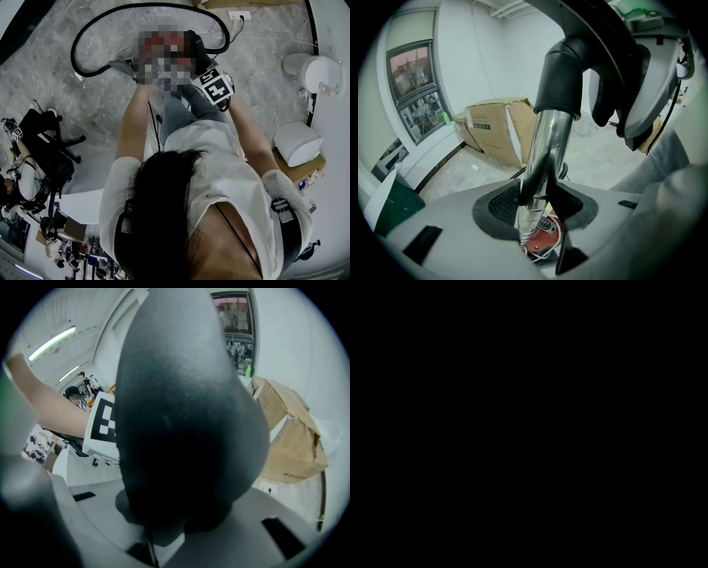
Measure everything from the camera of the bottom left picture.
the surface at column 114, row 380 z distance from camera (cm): 281
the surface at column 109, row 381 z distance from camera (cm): 301
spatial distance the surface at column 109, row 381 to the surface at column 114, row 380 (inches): 22
